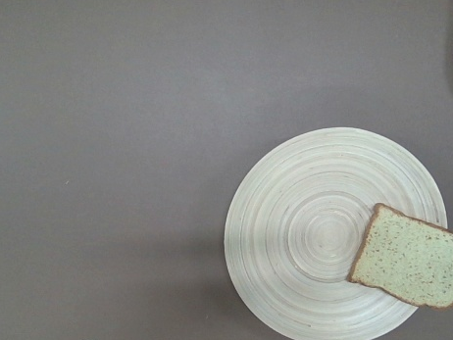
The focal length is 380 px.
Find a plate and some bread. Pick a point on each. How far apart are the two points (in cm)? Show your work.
Plate: at (300, 212), depth ≈ 53.2 cm
Bread: at (412, 259), depth ≈ 49.6 cm
Offset in the image plane ≈ 15.4 cm
Depth offset = 53.2 - 49.6 = 3.6 cm
Straight-line distance = sqrt(offset in the image plane^2 + depth offset^2) = sqrt(15.4^2 + 3.6^2) = 15.8 cm
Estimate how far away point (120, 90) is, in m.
0.522
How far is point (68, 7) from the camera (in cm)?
51.0
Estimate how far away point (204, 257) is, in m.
0.553
